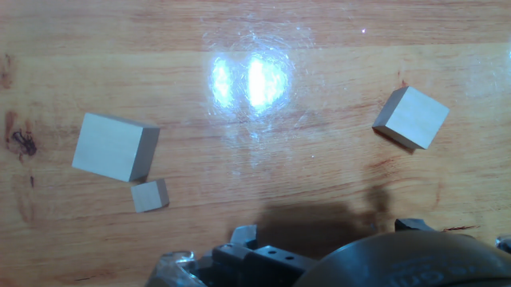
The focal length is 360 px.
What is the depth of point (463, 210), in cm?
42.7
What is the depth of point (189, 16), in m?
0.423
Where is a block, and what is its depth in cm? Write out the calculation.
Pixel: (410, 119)
Edge pixels: (385, 103), (437, 133)
Size in the image = sqrt((437 - 385)^2 + (133 - 103)^2) = 60 px
Physical size: about 6.2 cm
Distance = focal length * physical size / size in the image = 360 * 6.2 / 60 = 37.2 cm
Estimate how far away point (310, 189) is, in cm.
42.7
